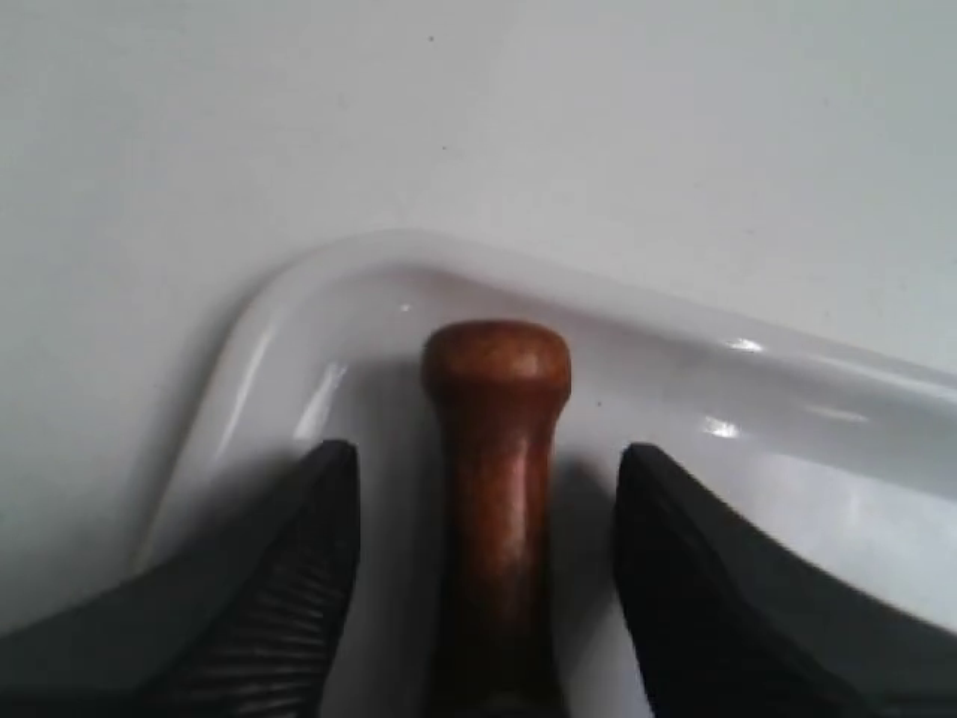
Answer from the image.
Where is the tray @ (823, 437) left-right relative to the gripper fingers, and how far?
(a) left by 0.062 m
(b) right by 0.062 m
b
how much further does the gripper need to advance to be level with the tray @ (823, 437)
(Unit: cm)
1.9 cm
